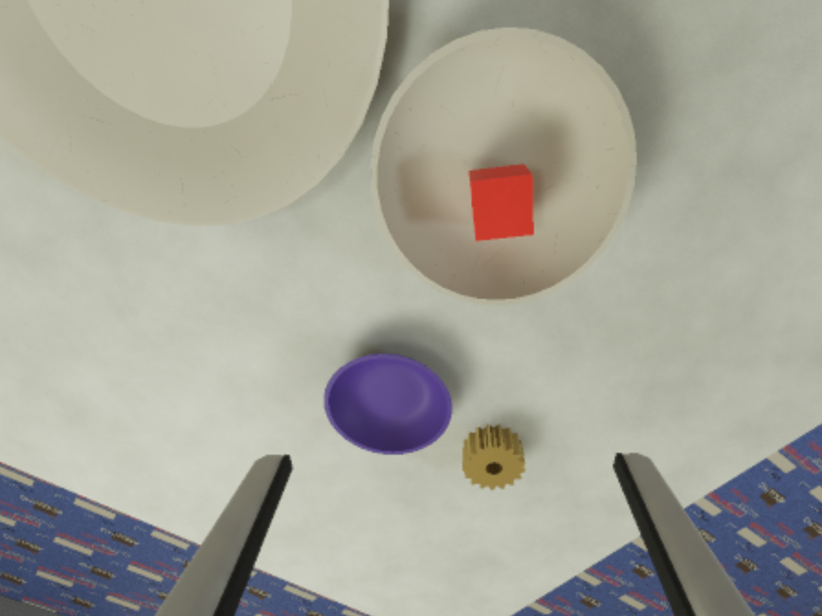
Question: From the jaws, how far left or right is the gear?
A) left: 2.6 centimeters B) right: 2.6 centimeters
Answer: B

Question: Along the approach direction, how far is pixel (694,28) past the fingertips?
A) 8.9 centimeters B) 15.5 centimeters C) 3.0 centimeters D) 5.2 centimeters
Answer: B

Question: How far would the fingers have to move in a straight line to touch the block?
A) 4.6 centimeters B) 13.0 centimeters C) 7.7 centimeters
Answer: B

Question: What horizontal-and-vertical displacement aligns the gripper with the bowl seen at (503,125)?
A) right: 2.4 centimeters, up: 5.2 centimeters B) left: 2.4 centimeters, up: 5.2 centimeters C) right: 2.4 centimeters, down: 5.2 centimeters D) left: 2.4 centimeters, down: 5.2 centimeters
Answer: A

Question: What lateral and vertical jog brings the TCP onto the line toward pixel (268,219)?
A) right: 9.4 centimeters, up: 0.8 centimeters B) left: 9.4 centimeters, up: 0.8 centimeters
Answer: B

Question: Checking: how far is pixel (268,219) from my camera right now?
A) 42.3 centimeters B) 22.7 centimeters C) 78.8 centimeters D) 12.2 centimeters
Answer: B

